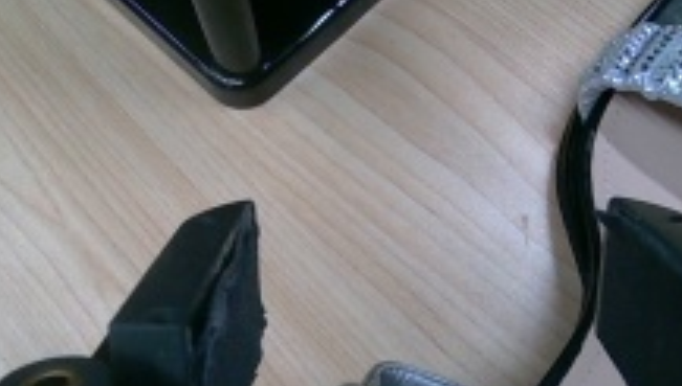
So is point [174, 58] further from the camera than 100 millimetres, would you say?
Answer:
Yep.
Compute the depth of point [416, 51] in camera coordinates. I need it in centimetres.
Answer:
23.1
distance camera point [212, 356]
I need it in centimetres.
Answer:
7.4
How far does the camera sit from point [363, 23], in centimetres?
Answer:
23.6
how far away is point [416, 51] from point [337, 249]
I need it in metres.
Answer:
0.074
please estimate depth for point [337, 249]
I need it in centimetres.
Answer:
20.9
